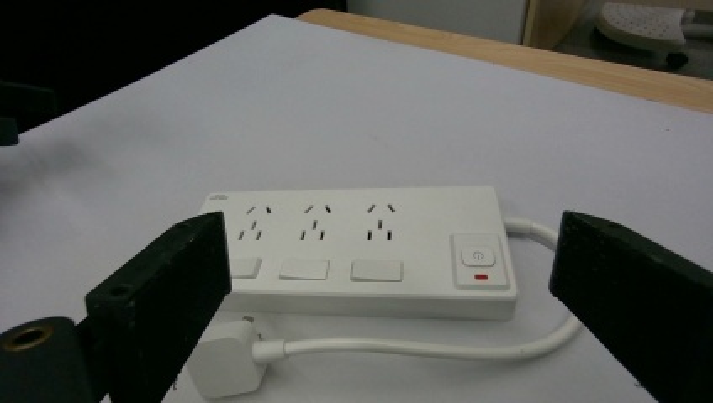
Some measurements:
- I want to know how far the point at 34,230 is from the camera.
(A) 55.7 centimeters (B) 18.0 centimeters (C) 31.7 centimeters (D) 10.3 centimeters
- (C)
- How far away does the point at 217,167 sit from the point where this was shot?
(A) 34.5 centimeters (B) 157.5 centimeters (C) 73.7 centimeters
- (A)
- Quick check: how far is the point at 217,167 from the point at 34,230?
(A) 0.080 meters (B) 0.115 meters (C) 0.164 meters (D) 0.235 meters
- (C)
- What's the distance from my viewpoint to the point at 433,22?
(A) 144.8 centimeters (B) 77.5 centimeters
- (A)
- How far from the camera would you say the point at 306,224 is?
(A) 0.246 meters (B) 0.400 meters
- (A)
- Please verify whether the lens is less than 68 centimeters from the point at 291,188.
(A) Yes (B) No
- (A)
